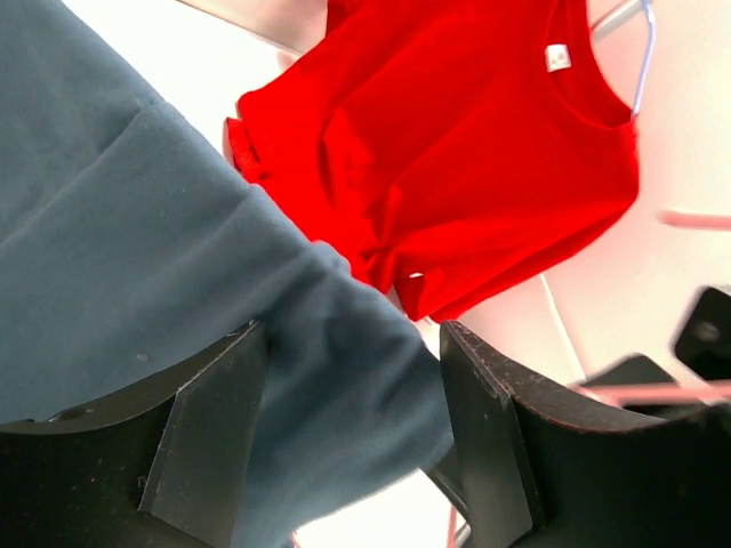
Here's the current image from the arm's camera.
(1) Am I right that pixel x=367, y=356 is closer to the camera than pixel x=713, y=248, or not? Write 1 for yes and 0 for no.
Solution: 1
(2) From where the camera stands, is pixel x=563, y=59 or pixel x=177, y=250 closer?
Solution: pixel x=177, y=250
(3) Tell me how far it is between pixel x=668, y=23 and pixel x=177, y=250. (Unit: centimeters)
Solution: 68.2
(4) Ranking pixel x=406, y=513 and pixel x=219, y=323 by distance from the camera, which comes out farther?
Solution: pixel x=406, y=513
(5) From where this photo was taken, how far away is pixel x=668, y=23? (Unit: centimeters)
Solution: 56.1
